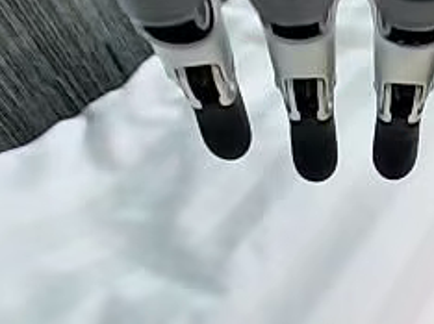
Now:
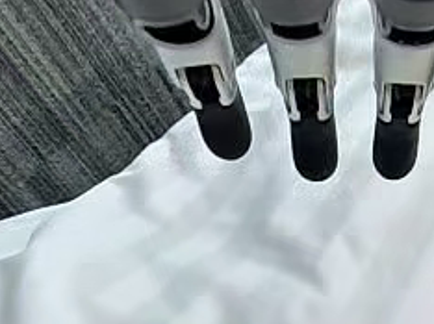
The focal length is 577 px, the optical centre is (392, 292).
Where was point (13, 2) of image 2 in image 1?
out of view
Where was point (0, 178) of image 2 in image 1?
out of view
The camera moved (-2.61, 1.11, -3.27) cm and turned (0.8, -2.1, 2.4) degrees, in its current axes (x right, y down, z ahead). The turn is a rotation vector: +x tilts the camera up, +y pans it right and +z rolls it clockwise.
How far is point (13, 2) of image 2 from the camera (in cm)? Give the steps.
In image 1: out of view, so can't triangulate
Estimated depth ≈ 58.2 cm
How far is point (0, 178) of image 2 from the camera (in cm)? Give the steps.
In image 1: out of view, so can't triangulate
Estimated depth ≈ 58.0 cm
